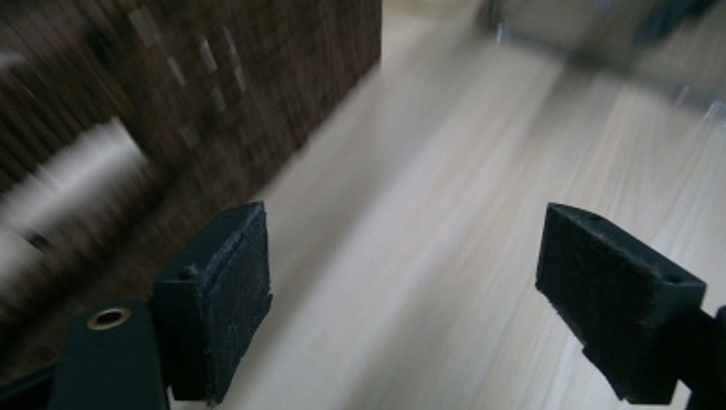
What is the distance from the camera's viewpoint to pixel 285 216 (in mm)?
191

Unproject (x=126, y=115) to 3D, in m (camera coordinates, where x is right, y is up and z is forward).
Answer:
(-0.067, 0.025, 0.114)

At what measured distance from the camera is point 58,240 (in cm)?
11.7

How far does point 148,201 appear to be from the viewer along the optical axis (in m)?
0.143

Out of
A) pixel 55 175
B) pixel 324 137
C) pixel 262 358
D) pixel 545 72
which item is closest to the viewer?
pixel 55 175

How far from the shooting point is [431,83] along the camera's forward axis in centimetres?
23.8

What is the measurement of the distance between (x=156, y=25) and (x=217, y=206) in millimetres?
81

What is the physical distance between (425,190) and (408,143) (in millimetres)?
31

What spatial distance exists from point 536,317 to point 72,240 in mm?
166

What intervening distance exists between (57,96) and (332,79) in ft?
0.432

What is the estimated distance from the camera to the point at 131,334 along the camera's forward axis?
61 millimetres

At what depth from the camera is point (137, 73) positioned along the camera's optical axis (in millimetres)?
111

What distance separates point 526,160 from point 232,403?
0.567ft

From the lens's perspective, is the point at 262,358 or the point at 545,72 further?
the point at 545,72

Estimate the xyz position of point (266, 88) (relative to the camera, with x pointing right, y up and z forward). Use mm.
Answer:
(-40, 48, 170)

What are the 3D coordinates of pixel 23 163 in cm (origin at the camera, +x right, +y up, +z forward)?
(-8.1, 1.0, 9.7)

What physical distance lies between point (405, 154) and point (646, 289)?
0.150 m

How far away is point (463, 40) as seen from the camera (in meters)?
0.260

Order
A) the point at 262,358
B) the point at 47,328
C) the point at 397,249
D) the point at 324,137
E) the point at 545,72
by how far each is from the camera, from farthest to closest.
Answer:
the point at 545,72 → the point at 324,137 → the point at 397,249 → the point at 262,358 → the point at 47,328

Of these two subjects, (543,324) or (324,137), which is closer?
(543,324)

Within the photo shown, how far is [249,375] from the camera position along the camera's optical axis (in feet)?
0.508

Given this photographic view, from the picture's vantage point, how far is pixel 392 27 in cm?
26.8

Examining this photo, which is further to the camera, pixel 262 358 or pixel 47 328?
pixel 262 358
